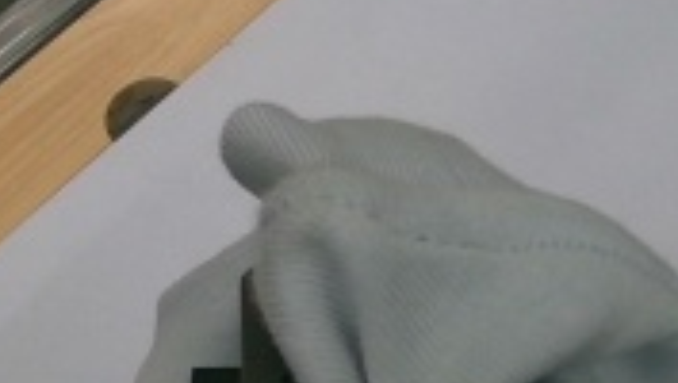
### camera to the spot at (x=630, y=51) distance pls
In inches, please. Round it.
17 inches

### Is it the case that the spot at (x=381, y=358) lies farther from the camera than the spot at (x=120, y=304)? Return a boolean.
false

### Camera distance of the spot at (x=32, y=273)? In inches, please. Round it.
15 inches

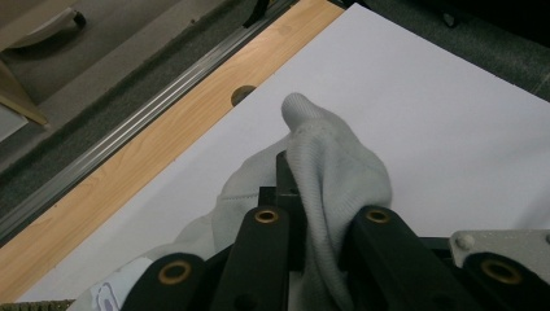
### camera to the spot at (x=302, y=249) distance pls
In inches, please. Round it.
3 inches

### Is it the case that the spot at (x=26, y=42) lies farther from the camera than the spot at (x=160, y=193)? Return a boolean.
true

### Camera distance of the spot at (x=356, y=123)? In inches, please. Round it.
15 inches

